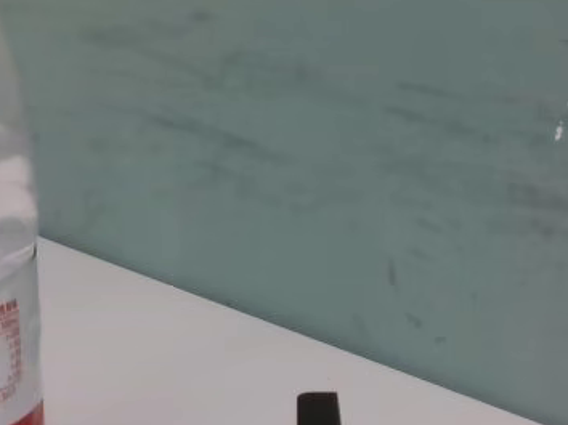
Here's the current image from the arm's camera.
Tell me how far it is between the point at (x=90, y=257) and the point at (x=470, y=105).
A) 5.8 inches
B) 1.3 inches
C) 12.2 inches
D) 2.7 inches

C

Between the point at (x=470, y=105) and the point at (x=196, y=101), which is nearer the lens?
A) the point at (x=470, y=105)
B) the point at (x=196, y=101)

A

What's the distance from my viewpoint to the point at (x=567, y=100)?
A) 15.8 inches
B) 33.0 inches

A

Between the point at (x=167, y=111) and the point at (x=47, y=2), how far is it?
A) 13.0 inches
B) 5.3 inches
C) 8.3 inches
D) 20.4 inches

B

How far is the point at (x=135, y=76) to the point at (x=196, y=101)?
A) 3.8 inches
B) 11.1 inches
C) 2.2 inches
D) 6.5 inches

C

